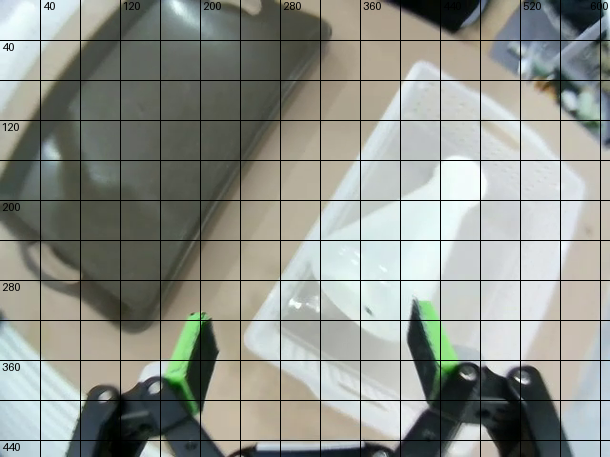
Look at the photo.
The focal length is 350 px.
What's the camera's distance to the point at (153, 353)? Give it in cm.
Looks like 31.2 cm.

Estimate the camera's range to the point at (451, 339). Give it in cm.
It's roughly 31.9 cm from the lens.

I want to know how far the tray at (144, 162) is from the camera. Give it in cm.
It's 33.4 cm away.

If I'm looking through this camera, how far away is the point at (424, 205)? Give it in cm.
Its depth is about 27.6 cm.

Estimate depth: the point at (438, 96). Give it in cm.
Close to 29.9 cm.

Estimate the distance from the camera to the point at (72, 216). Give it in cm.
That's 32.5 cm.

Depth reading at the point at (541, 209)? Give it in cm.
Roughly 31.6 cm.

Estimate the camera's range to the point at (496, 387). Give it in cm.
It's roughly 8.6 cm from the lens.

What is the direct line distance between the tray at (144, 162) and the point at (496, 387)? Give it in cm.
Roughly 35.9 cm.

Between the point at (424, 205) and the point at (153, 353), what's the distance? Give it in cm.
Somewhere around 29.3 cm.

